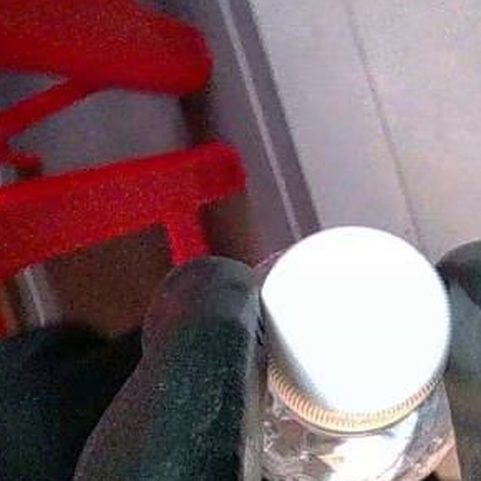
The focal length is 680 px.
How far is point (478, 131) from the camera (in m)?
0.657
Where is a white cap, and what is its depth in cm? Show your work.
Location: (355, 309)
Endpoints: (348, 227), (366, 430)
Size in the image = √((366 - 348)² + (430 - 227)²) = 204 px
Physical size ≈ 2.7 cm
Distance from the camera = focal length · physical size / size in the image = 680 · 2.7 / 204 = 9.0 cm
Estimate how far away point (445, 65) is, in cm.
66.5
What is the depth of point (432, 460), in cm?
10.7
